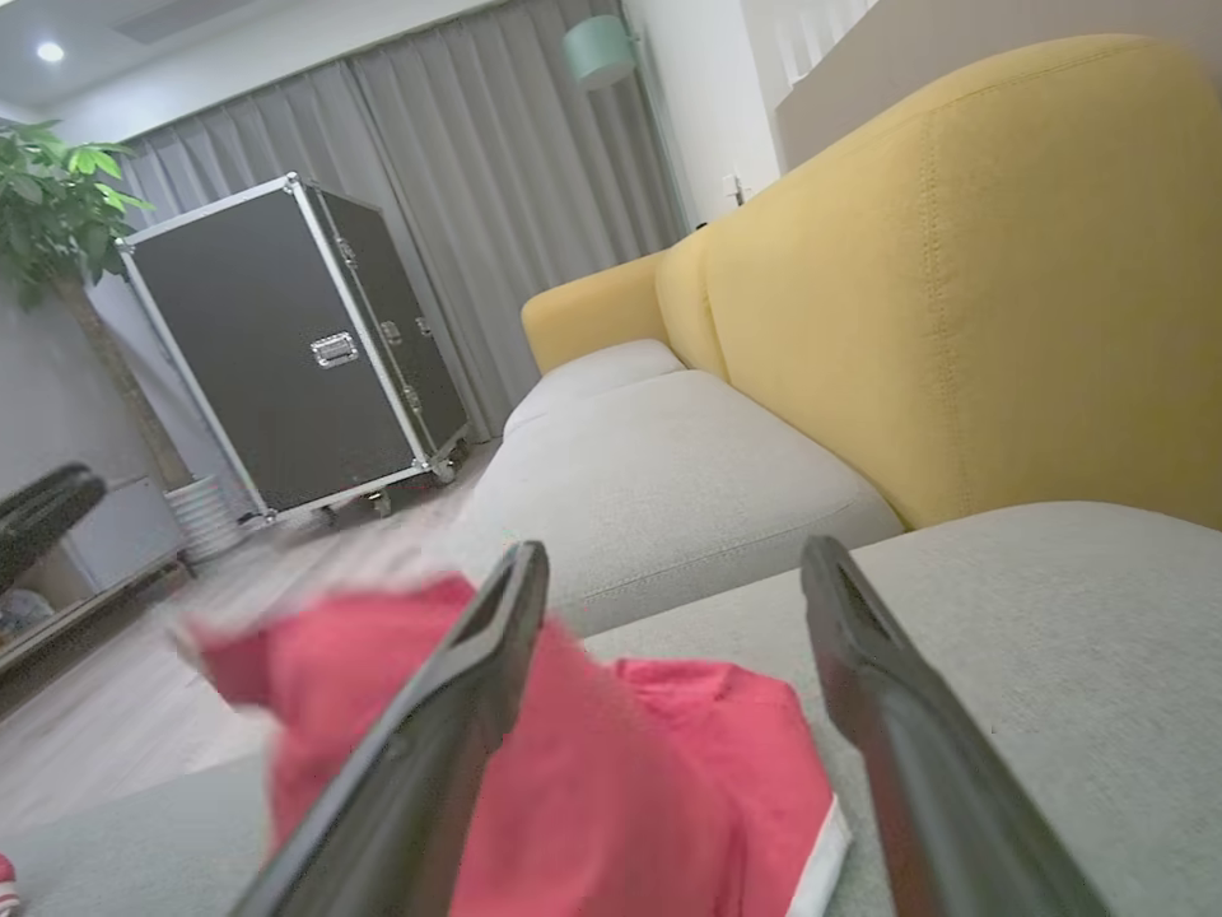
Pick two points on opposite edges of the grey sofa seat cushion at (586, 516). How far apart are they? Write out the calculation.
Real size: about 45.4 cm
Endpoints: (451, 561), (812, 443)
Size in the image = sqrt((812 - 451)^2 + (561 - 443)^2) = 380 px
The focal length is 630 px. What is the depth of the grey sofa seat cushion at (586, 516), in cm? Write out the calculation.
Depth = focal length * real size / size in the image = 630 * 45.4 / 380 = 75.3 cm
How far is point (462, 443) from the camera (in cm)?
332.1
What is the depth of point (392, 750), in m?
0.068
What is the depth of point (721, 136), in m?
2.121
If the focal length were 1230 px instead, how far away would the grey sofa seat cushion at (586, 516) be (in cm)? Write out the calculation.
Depth = focal length * real size / size in the image = 1230 * 45.4 / 380 = 147.0 cm
